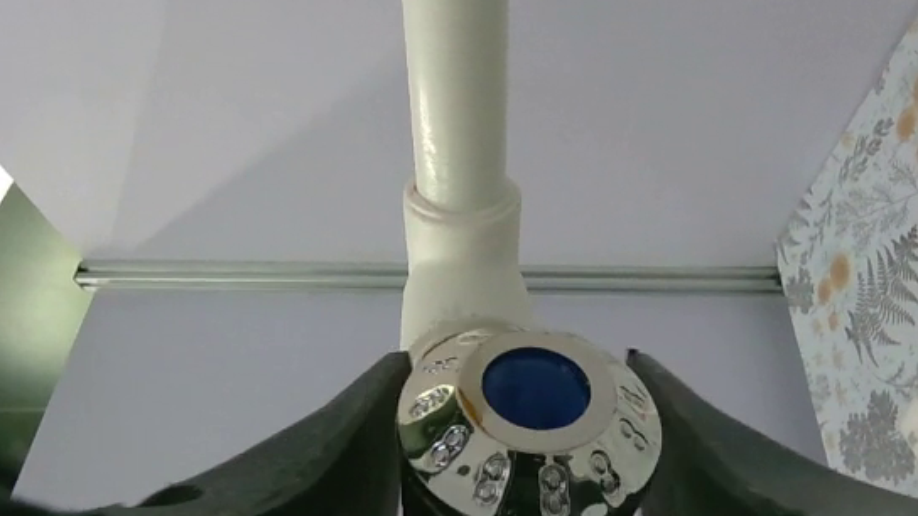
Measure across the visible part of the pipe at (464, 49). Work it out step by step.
Actual span: about 2.3 cm
Endpoints: (407, 49), (505, 49)
Span in the image = 505 - 407 = 98 px
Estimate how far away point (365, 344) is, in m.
0.854
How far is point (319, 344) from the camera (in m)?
0.850
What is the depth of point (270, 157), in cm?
72.3
